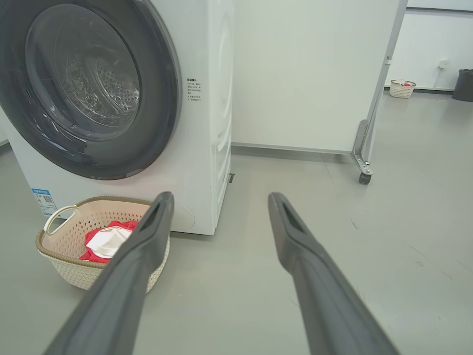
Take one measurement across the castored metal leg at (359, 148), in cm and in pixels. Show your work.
Actual span ≈ 24.8 cm
Endpoints: (358, 126), (363, 184)
Span in pixels = sqrt((363 - 358)^2 + (184 - 126)^2) = 58 px
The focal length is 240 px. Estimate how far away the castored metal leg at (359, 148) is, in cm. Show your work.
Distance from the camera = focal length * actual span / span in pixels = 240 * 24.8 / 58 = 102.6 cm
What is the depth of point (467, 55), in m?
2.037
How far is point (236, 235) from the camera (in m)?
0.763
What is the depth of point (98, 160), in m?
0.587
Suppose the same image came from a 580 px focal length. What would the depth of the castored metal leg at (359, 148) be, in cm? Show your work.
Distance from the camera = focal length * actual span / span in pixels = 580 * 24.8 / 58 = 248.0 cm
